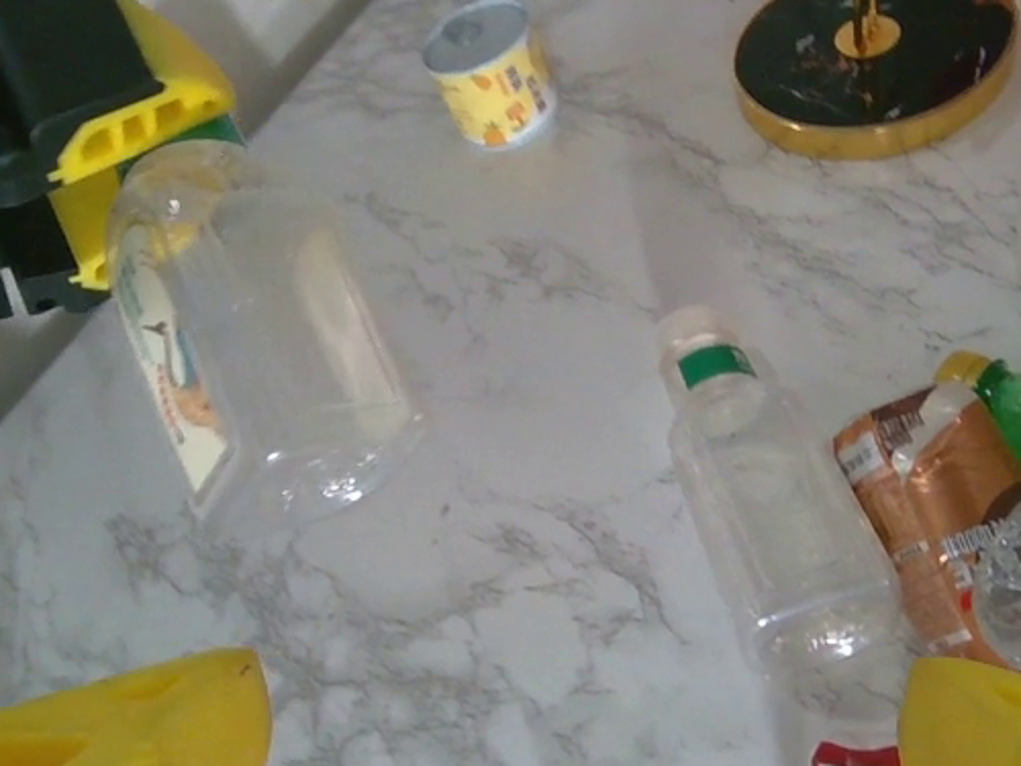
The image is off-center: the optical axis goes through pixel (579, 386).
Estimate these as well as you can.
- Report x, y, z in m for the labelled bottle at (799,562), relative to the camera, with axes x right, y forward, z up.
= (0.075, 0.274, -0.060)
